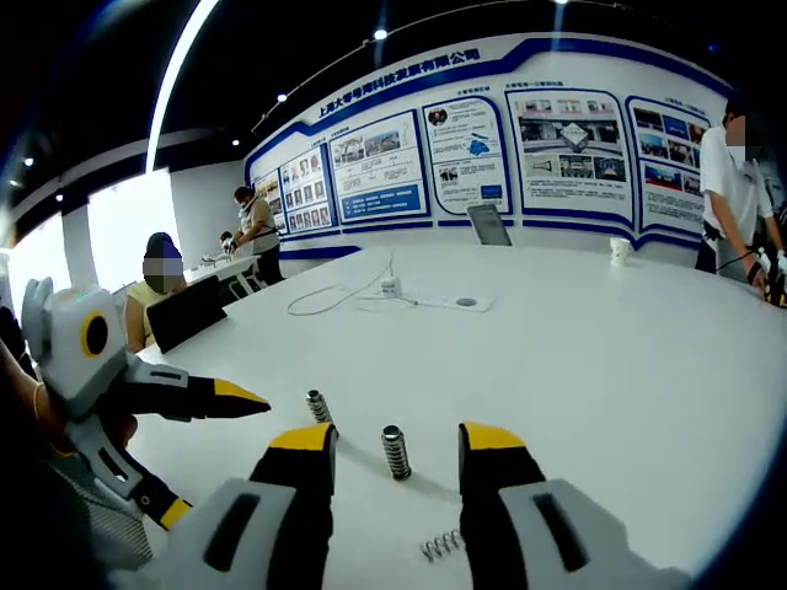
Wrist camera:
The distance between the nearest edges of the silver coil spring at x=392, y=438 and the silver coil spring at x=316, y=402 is 0.070 m.
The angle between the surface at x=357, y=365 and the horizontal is 0°.
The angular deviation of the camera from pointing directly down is 71°.
